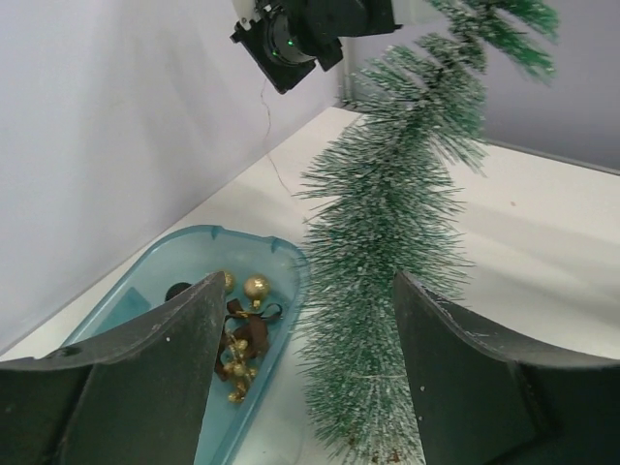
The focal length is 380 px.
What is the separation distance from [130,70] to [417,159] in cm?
52.5

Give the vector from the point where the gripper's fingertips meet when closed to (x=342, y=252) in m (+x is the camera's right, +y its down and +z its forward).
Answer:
(0.020, -0.007, 0.090)

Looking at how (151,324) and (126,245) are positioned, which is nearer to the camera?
(151,324)

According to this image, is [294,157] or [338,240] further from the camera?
[294,157]

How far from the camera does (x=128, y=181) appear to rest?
62.0 cm

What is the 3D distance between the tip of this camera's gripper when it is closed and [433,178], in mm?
102

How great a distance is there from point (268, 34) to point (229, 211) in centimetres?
35.8

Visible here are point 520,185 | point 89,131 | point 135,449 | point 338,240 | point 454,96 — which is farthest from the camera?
point 520,185

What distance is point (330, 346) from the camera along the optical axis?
0.28 meters

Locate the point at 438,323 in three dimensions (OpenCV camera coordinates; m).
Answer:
(0.032, 0.022, 0.097)

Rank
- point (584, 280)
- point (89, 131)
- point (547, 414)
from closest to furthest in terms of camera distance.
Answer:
1. point (547, 414)
2. point (584, 280)
3. point (89, 131)

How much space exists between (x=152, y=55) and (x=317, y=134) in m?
0.38

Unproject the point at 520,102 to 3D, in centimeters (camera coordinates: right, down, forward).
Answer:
(40.1, -25.8, 72.5)

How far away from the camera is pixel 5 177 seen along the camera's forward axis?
1.602ft

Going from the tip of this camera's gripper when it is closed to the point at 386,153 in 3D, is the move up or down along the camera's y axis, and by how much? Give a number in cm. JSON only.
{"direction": "up", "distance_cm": 6.1}

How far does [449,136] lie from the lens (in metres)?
0.19

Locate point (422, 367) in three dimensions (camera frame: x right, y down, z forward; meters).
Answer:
(0.032, 0.039, 0.111)

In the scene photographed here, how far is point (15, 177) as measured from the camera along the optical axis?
0.50 m

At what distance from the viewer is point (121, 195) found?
0.62 metres

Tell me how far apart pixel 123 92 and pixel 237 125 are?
0.23 m

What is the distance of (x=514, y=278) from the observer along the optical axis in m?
0.51

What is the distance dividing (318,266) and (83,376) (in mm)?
202

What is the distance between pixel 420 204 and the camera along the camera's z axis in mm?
214

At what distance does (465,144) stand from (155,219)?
0.61m

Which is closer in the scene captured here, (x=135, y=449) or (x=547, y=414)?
(x=547, y=414)

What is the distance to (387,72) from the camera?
7.23 inches

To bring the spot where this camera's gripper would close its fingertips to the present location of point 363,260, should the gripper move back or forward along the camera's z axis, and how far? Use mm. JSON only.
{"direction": "forward", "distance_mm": 86}
